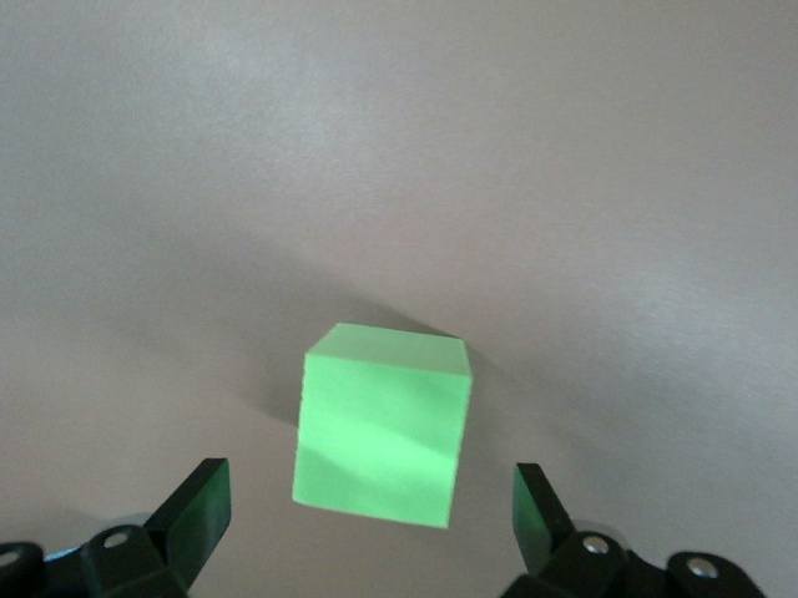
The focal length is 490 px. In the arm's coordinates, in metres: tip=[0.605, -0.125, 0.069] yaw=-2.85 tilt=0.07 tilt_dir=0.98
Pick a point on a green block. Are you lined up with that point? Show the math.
Green block: pixel (387, 393)
Where the gripper would land: (377, 467)
Error right in the picture ≈ 0.003 m
Error up in the picture ≈ 0.028 m
Picture right, in the arm's axes = (cos(yaw), sin(yaw)) = (cos(-2.85), sin(-2.85)) = (-0.958, -0.287)
Picture up, in the arm's axes = (-sin(yaw), cos(yaw)) = (0.287, -0.958)
Move = error right · picture right + error up · picture up = 0.003 · (-0.958, -0.287) + 0.028 · (0.287, -0.958) = (0.005, -0.028) m
Goal = tip + move = (0.605, -0.125) + (0.005, -0.028) = (0.610, -0.153) m
Distance to move = √(0.005² + (-0.028)²) = 0.028 m
Lined up (within 0.02 m)? 0.028 ≥ 0.02, so no
